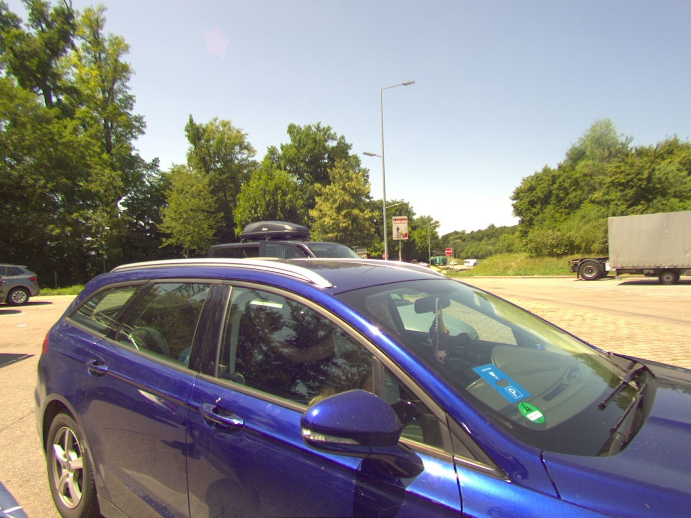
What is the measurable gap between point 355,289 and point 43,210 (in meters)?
29.1

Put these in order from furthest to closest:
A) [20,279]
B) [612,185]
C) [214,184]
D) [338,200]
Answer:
[214,184]
[612,185]
[338,200]
[20,279]

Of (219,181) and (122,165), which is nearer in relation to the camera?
(122,165)

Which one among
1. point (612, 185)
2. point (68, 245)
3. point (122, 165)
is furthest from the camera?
point (612, 185)

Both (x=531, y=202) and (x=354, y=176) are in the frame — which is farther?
(x=531, y=202)

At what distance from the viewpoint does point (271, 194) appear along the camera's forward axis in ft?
115

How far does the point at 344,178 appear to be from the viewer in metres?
25.1

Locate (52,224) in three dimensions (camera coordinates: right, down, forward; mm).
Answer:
(-16858, -1915, 23807)

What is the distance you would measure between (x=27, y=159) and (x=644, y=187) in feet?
145

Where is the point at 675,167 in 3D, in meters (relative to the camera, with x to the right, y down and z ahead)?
(27.08, -7.31, 37.26)

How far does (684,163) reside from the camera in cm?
4064

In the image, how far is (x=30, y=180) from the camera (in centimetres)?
2395

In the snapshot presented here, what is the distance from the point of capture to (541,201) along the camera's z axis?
47.5 metres

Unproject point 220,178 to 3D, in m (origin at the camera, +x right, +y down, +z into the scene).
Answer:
(-13.94, -8.74, 46.98)

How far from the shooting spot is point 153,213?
117 ft

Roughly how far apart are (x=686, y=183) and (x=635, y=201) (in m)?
8.68

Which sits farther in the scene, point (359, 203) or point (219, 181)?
point (219, 181)

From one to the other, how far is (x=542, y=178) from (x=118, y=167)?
42826mm

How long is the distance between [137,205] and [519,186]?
4088cm

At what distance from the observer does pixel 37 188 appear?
77.9 feet

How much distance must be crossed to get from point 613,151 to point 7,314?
4907cm

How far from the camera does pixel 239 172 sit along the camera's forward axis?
176ft

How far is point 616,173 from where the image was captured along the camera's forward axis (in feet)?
129
